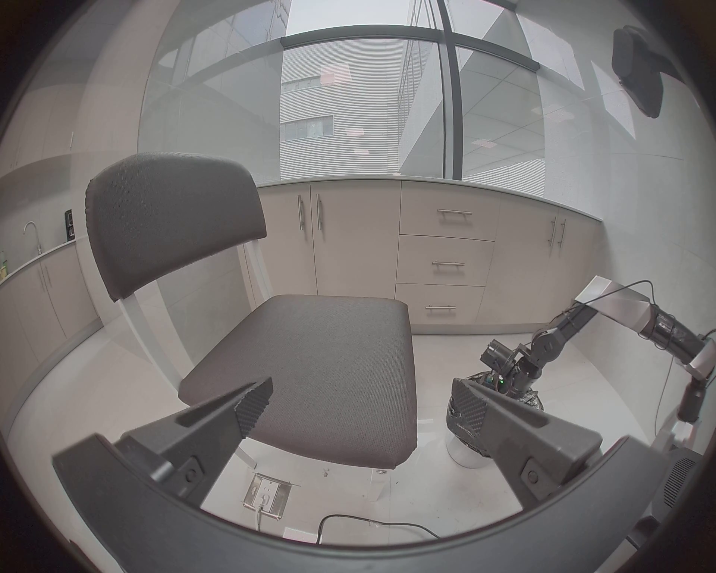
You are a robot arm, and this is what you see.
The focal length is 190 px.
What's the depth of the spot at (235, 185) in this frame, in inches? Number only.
13.9

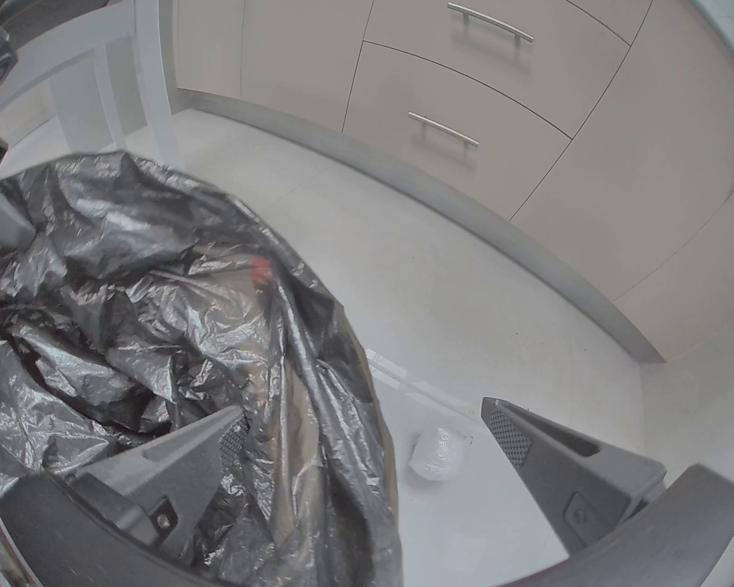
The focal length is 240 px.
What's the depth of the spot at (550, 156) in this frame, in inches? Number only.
13.4

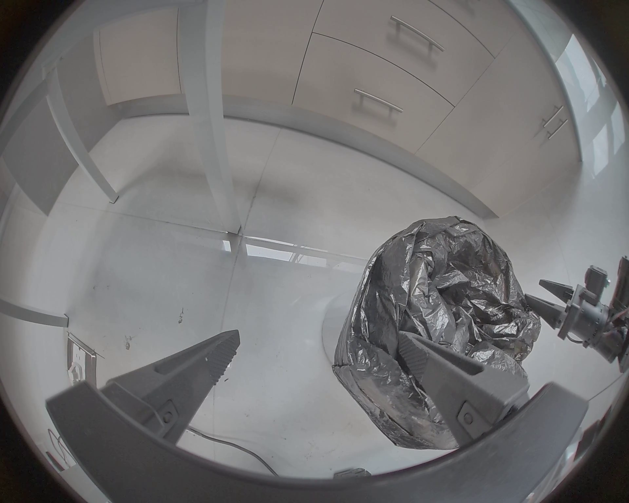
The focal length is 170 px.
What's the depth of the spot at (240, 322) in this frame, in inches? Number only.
10.9

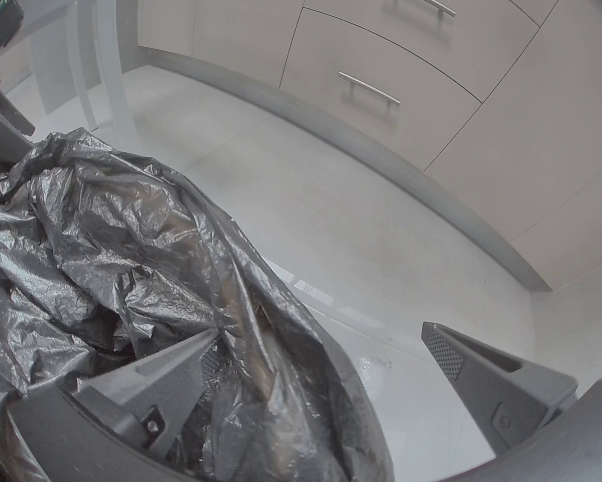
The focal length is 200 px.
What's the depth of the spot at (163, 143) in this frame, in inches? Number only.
16.2

